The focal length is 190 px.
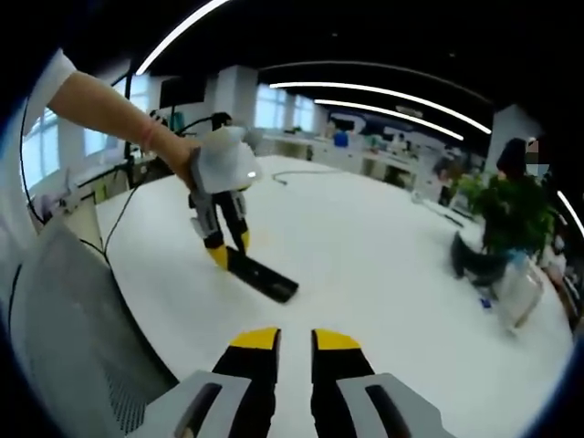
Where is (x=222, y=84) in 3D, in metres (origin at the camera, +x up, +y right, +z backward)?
(3.132, -1.467, -2.895)

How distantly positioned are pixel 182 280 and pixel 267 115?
220.23 inches

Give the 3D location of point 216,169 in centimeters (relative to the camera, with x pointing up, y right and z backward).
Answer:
(7.3, -8.4, -19.3)

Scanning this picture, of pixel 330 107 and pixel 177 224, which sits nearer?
pixel 177 224

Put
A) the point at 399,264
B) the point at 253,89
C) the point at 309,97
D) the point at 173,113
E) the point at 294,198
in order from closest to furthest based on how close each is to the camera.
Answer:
the point at 399,264 < the point at 294,198 < the point at 173,113 < the point at 253,89 < the point at 309,97

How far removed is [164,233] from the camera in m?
0.36

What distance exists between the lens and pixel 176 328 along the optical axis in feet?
0.62

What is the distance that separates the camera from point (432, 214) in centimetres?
66.4

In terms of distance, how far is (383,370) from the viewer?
0.17 metres

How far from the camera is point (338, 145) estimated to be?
3146mm

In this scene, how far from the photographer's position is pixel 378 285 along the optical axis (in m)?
0.30

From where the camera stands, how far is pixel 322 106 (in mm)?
4899

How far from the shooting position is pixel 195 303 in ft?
0.75

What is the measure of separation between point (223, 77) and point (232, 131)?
4335mm

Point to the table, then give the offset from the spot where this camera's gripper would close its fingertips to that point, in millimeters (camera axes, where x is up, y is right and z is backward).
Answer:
[383,265], offset (-3, 167, -220)

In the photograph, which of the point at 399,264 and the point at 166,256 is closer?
the point at 166,256

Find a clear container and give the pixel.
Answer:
(511, 287)

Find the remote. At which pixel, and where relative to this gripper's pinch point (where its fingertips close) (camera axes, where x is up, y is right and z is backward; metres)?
(265, 278), offset (-0.007, -0.051, -0.142)

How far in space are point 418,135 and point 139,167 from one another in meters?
6.38

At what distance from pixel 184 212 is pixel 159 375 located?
0.40 meters
